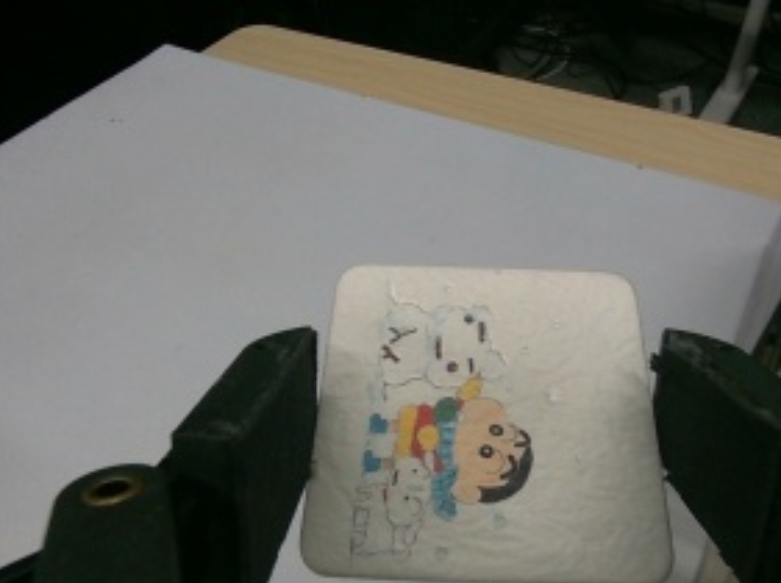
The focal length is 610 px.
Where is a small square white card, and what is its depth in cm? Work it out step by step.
Position in the image: (487, 478)
Edges: (321, 420), (654, 431)
Span in the image = sqrt((654 - 321)^2 + (431 - 420)^2) = 333 px
Physical span: about 5.0 cm
Depth = focal length * physical span / span in the image = 610 * 5.0 / 333 = 9.2 cm
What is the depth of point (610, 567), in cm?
8.1
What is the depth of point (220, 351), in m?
0.289
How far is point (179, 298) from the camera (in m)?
0.313
